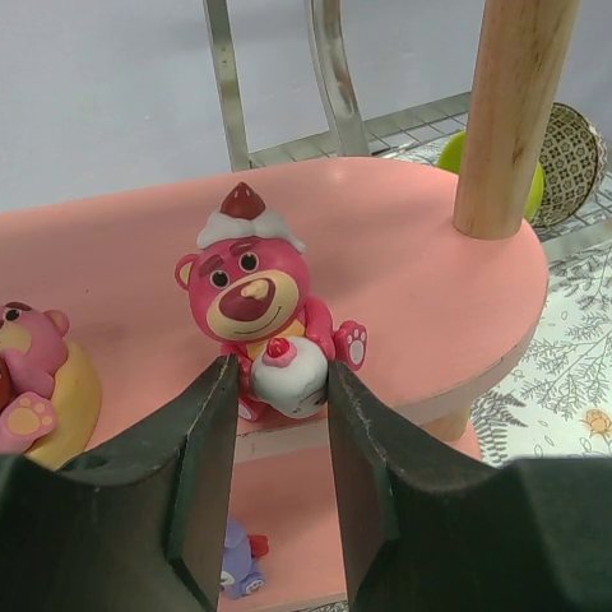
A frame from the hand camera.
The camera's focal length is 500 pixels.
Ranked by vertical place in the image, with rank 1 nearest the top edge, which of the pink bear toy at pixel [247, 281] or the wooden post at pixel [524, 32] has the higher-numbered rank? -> the pink bear toy
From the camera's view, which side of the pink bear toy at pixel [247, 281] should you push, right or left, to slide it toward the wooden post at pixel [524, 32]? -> left
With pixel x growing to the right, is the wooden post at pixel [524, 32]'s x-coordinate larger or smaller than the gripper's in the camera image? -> larger
